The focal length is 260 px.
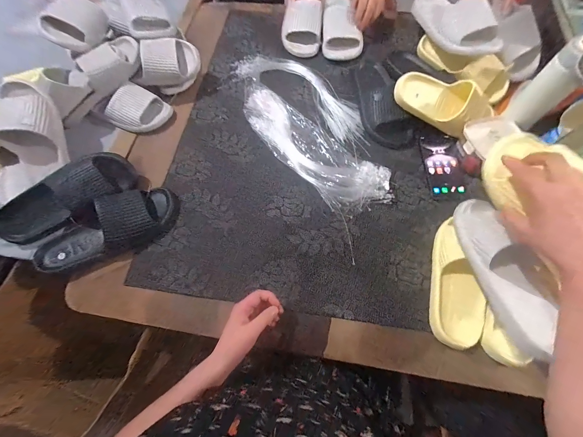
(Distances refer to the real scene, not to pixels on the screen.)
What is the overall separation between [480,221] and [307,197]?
315 millimetres

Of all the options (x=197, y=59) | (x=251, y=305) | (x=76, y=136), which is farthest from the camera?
(x=197, y=59)

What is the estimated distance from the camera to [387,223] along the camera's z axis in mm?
538

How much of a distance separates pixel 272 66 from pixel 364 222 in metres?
0.500

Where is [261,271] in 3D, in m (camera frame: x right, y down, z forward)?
(-0.060, 0.106, 0.515)

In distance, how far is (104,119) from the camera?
662mm

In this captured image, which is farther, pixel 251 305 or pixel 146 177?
pixel 146 177

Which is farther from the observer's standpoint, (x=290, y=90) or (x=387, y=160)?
(x=290, y=90)

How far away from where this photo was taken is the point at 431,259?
1.646ft

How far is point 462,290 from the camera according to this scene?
18.47 inches

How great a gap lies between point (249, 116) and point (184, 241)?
347mm

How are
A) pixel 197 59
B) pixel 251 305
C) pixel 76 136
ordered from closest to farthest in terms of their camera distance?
pixel 251 305
pixel 76 136
pixel 197 59

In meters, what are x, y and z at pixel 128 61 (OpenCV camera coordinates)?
(-0.398, -0.383, 0.635)

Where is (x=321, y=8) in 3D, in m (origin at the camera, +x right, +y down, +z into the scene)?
(0.082, -0.577, 0.714)

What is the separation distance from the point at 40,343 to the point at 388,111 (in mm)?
960

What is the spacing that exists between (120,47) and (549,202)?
876 millimetres

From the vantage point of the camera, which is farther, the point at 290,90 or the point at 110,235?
the point at 290,90

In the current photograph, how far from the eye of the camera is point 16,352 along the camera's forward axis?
56.4 centimetres

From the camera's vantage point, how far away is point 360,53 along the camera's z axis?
2.365 ft

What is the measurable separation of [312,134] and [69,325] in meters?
0.749

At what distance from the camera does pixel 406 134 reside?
60.6 cm

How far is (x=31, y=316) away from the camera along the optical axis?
59.8cm

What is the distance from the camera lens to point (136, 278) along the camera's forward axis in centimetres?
52.7
